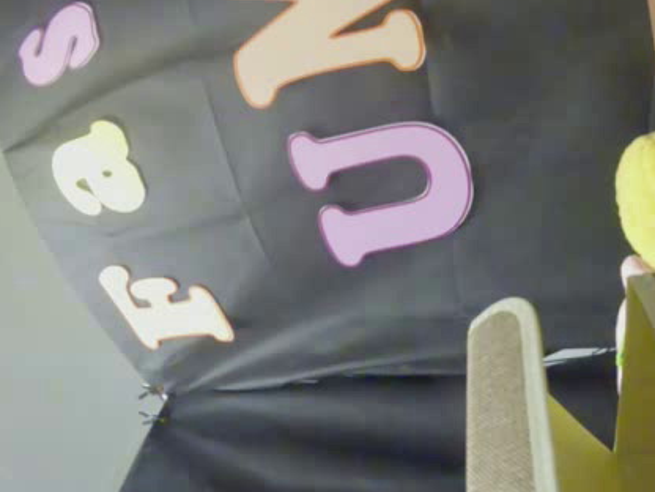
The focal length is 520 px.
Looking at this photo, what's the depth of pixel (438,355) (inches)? 48.0 inches.
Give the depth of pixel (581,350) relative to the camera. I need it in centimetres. 108.1 centimetres.
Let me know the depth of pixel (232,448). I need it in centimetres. 116.0 centimetres.
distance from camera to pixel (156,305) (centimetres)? 142.1 centimetres.
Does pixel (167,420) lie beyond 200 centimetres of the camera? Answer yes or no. No.
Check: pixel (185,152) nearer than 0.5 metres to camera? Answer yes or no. No.
